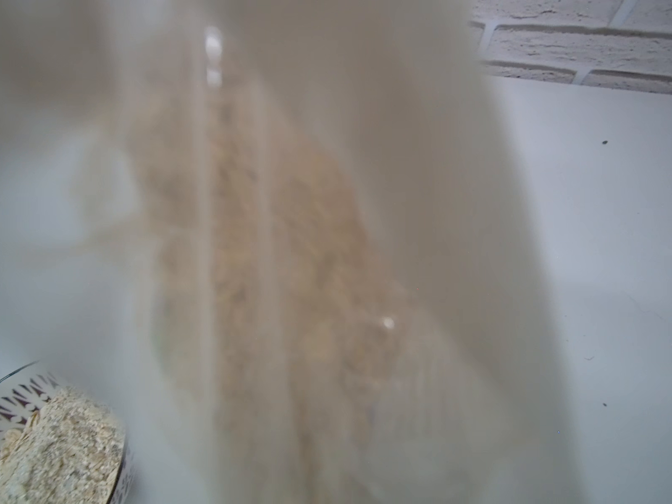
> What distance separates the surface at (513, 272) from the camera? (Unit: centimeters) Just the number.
27.0
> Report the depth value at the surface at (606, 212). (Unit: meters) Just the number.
0.312
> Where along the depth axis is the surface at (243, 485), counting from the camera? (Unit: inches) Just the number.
6.4
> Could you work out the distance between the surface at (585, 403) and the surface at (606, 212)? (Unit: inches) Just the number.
7.8
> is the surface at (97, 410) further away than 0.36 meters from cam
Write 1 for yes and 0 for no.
0
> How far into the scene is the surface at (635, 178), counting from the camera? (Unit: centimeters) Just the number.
34.2
